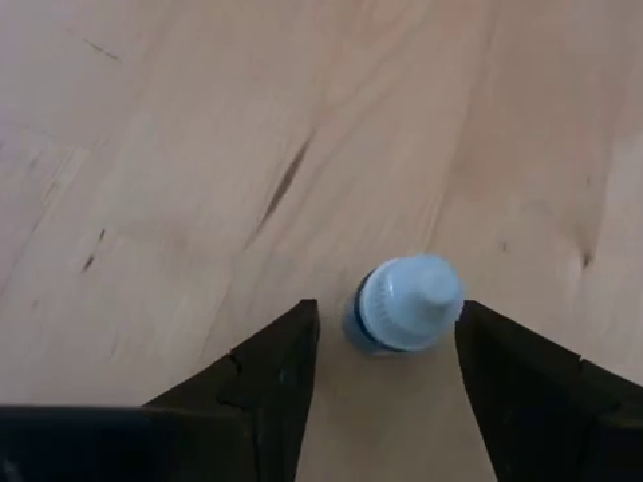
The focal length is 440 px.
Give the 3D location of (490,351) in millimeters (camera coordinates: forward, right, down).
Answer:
(76, 30, 20)

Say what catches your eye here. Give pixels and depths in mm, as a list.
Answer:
- table (169, 159): 105 mm
- upright food coloring bottle (406, 307): 72 mm

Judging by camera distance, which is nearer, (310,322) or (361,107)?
(310,322)

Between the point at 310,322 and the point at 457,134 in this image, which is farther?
the point at 457,134

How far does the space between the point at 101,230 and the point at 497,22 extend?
0.386ft

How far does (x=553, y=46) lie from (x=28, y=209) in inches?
5.58

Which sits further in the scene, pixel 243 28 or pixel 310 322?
pixel 243 28

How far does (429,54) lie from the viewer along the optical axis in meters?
0.116

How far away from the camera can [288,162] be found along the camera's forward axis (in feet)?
0.350

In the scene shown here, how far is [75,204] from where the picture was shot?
10.0cm

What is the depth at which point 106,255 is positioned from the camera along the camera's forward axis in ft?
0.319

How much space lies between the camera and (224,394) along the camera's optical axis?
0.061 meters

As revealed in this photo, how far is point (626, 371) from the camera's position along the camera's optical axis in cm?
10.1

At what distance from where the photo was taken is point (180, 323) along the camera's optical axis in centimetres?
9.5

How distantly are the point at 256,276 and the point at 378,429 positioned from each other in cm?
4.3

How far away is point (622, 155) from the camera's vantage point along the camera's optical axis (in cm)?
11.4

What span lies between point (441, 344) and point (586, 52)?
0.095 m

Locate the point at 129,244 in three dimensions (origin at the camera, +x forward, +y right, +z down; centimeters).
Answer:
(9.8, -4.3, 0.1)
